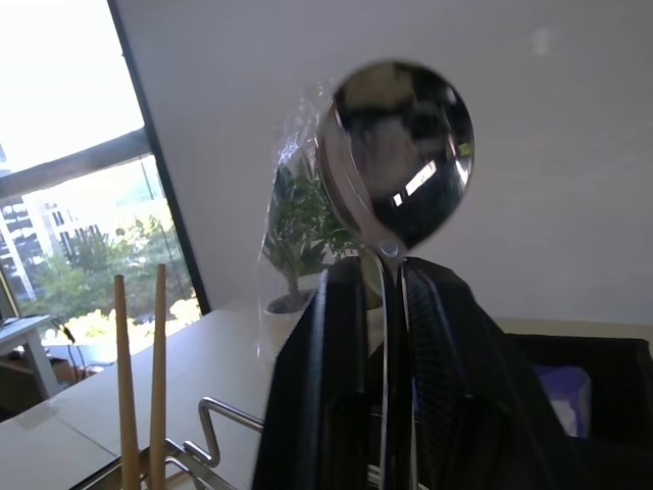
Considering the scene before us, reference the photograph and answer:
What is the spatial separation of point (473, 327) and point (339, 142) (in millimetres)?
63

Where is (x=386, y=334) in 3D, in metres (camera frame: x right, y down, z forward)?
(0.014, 0.019, 0.085)

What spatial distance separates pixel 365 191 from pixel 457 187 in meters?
0.029

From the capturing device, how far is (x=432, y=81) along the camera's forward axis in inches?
4.44

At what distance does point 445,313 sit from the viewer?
70 mm

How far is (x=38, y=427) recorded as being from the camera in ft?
1.986

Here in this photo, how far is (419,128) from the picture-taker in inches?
4.43

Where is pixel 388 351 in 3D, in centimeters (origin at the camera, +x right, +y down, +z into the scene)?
(1.4, 2.2, 8.2)

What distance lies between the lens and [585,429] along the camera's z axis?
298 mm

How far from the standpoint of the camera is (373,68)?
0.111 metres

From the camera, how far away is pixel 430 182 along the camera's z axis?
11.5 cm

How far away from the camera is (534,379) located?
0.062 meters

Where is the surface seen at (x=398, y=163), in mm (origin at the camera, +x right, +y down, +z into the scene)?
(22, -23, 113)

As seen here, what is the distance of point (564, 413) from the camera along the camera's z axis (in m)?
0.289
